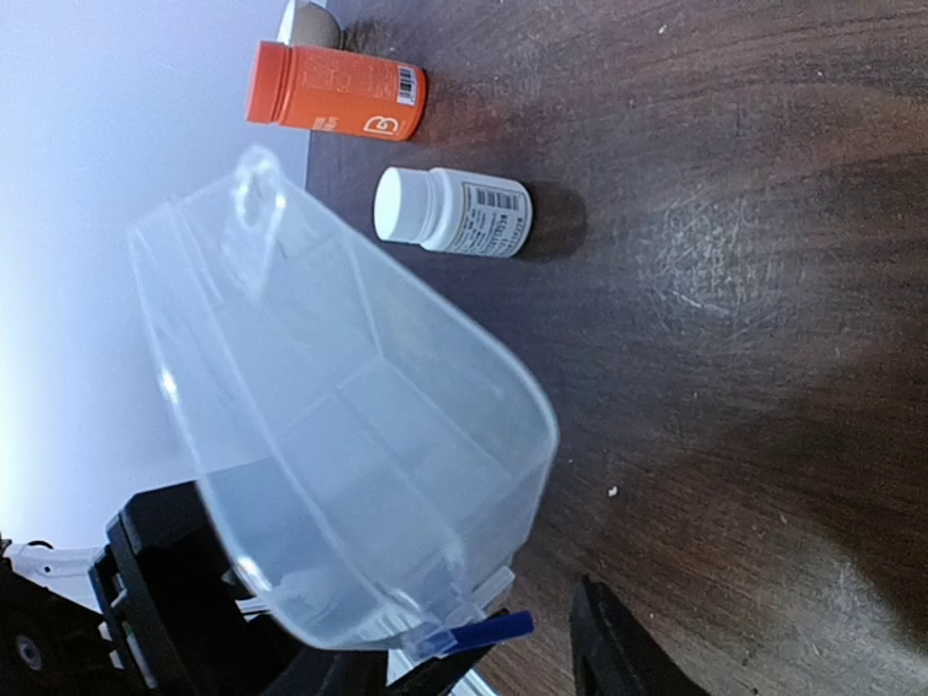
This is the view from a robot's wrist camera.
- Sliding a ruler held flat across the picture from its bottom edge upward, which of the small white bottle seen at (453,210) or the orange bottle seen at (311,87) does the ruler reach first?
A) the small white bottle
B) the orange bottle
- A
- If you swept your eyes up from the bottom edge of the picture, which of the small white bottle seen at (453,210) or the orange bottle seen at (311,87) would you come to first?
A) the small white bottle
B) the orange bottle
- A
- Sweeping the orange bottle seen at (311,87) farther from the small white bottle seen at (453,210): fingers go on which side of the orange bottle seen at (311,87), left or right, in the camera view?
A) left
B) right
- B
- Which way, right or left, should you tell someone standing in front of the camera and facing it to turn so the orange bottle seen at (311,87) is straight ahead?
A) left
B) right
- B
